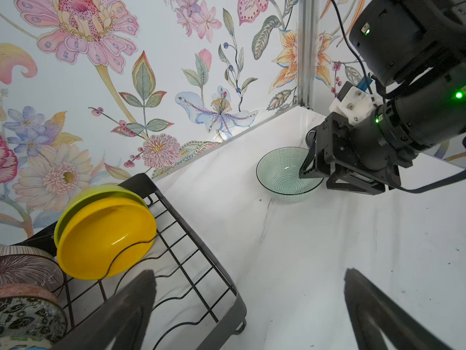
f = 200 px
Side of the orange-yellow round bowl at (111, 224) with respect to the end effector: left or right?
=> Confirmed: left.
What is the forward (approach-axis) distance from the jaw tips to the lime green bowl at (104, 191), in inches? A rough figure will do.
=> Still 7 inches.
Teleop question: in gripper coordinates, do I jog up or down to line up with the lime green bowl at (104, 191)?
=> For pointing at the lime green bowl at (104, 191), the required vertical shift in gripper coordinates is down.
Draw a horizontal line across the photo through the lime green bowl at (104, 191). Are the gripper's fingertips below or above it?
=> The gripper's fingertips appear below the lime green bowl at (104, 191) in the photo.
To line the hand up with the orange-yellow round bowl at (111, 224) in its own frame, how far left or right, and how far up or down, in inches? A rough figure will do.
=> It's 8 inches to the left and 4 inches down in the gripper's frame.
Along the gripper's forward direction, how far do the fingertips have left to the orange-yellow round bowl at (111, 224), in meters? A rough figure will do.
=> About 0.17 meters.
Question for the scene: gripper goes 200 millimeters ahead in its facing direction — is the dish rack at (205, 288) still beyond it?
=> no
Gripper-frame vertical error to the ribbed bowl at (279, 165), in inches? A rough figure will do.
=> In the gripper frame, the vertical correction needed to align with the ribbed bowl at (279, 165) is 3 inches down.
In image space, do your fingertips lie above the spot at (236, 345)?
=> Yes.
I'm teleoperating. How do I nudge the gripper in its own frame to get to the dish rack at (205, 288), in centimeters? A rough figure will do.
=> In the gripper's frame, the offset from the fingertips to the dish rack at (205, 288) is 5 centimeters to the left, 15 centimeters down and 10 centimeters forward.
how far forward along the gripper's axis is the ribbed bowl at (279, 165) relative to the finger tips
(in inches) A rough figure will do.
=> 11 inches forward.
